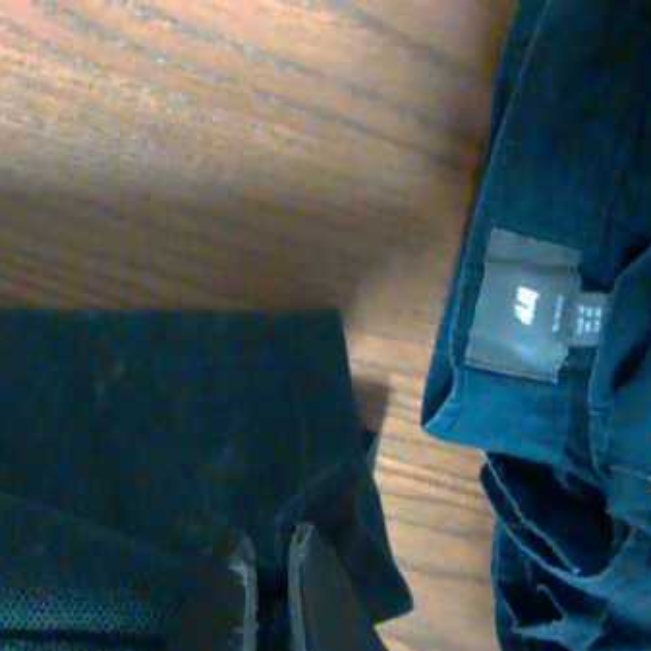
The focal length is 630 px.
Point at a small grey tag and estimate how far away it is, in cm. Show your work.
Location: (537, 319)
Edges: (526, 378), (553, 244)
Span in the image = sqrt((553 - 526)^2 + (378 - 244)^2) = 137 px
Real span: about 4.0 cm
Distance = focal length * real span / span in the image = 630 * 4.0 / 137 = 18.4 cm
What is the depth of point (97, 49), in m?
0.21
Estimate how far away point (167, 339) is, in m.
0.22
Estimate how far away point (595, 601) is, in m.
0.20
